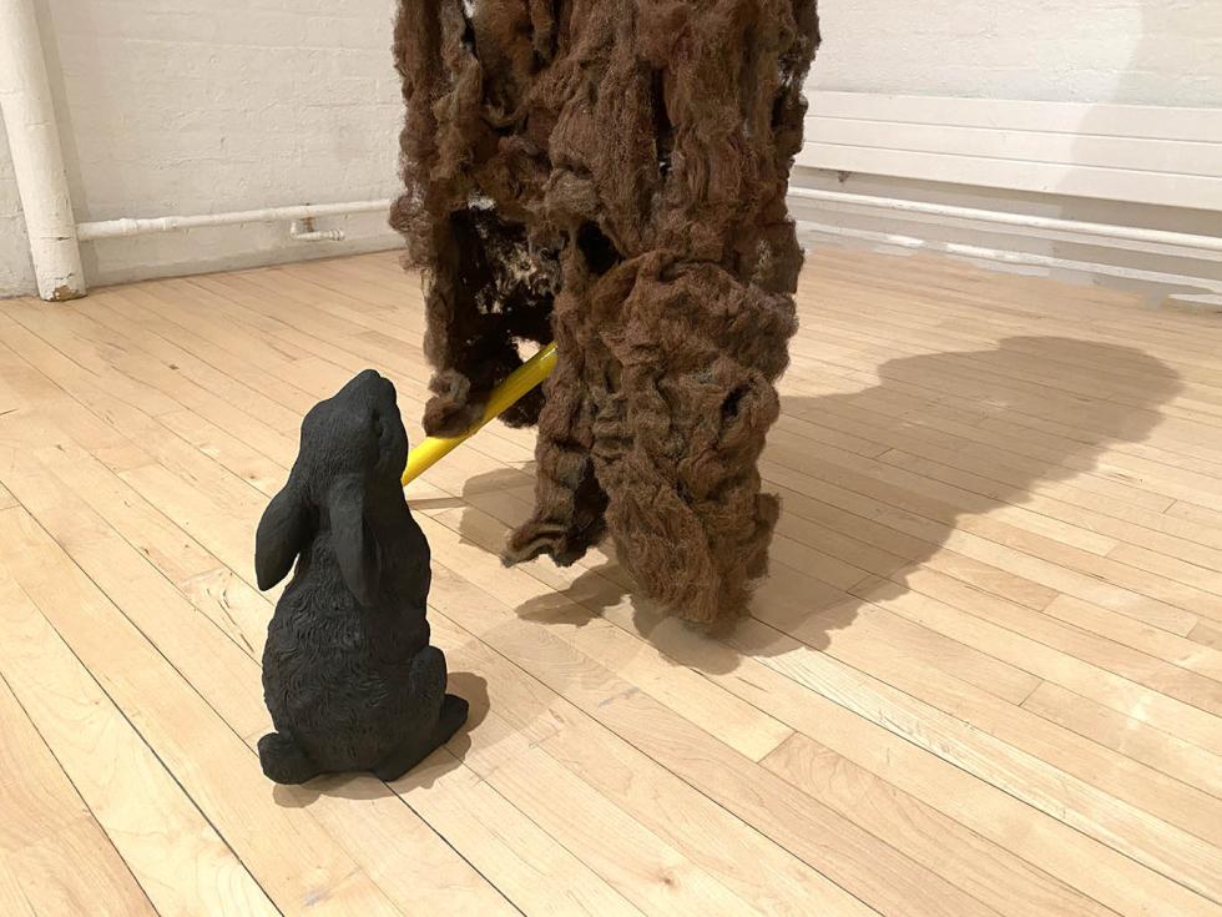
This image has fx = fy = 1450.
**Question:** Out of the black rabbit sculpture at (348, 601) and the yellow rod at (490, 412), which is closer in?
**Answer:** the black rabbit sculpture

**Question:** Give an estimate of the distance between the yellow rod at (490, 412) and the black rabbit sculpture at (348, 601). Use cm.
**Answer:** 37.3 cm

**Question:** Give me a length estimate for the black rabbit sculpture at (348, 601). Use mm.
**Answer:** 279 mm

